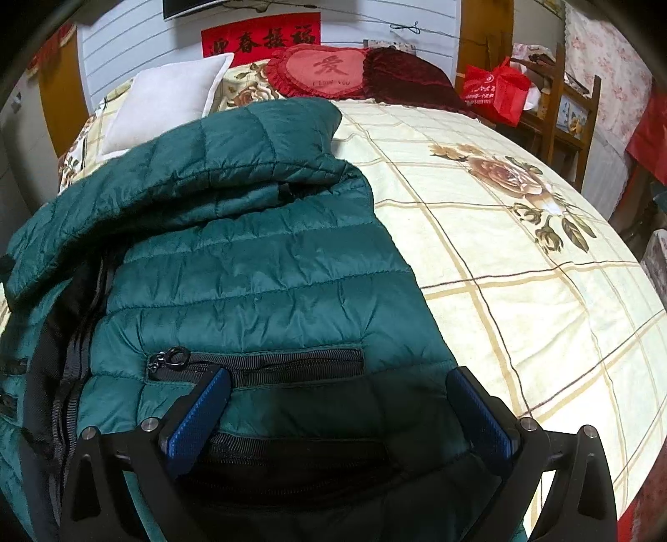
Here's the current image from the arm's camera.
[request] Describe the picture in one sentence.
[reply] A gripper is held over a green quilted jacket lying on a bed with a cream floral cover, with cushions, a red bag and a wooden chair behind.
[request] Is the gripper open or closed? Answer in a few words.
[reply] It is open.
[request] The spot at x=249, y=386 from the spot at x=465, y=250, distance in cm? Round it. Digits only.
[reply] 17
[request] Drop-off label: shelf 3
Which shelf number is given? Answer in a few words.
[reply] Shelf 3
[request] Estimate the camera's range to the bed at x=521, y=258. Give it in cm. Round it. Digits only.
[reply] 17
[request] The zipped pocket at x=258, y=362 is how far from the camera in cm? Round it. Digits only.
[reply] 10
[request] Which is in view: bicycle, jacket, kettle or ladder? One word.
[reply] Jacket
